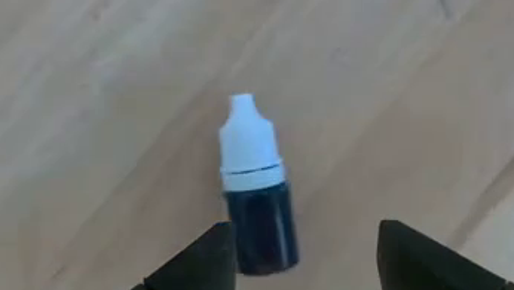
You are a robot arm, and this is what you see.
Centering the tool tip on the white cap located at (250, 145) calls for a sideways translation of 13 millimeters to the left.
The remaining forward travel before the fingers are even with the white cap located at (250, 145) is 25 millimeters.
